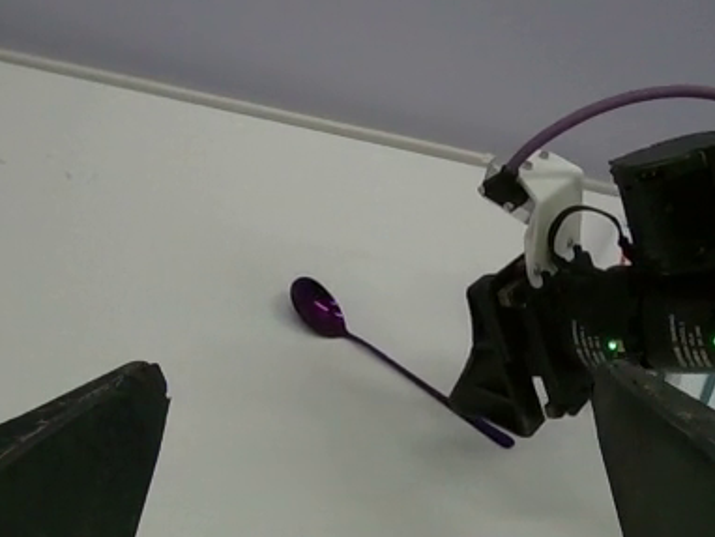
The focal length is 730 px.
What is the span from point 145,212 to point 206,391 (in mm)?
177

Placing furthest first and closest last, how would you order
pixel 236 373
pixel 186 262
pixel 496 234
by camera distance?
pixel 496 234 → pixel 186 262 → pixel 236 373

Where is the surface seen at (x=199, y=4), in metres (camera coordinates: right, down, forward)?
(-0.142, -0.239, 0.681)

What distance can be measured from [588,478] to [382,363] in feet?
0.59

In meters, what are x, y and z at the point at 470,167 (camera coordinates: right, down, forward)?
(0.122, -0.108, 0.784)

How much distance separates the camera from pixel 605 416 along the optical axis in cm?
14.1

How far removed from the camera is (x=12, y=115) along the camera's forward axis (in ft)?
2.08

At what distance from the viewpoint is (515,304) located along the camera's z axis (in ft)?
1.32

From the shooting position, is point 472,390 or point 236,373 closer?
point 472,390

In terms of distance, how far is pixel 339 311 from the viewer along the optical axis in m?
0.56

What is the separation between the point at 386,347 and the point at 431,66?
1.031 ft

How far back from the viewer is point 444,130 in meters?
0.79

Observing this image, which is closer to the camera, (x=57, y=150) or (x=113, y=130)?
(x=57, y=150)

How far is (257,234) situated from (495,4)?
31.7cm

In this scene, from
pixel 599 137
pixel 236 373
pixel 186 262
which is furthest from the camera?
pixel 599 137

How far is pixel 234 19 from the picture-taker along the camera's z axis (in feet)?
2.27

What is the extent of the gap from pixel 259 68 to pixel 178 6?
9.2cm

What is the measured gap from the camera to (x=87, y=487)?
0.12m

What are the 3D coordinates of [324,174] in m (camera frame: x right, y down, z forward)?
(-0.030, -0.088, 0.702)

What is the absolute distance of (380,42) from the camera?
0.71 metres

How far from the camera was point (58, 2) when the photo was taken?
67.3 cm

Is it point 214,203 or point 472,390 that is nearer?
point 472,390

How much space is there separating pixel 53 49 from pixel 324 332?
39.0 cm
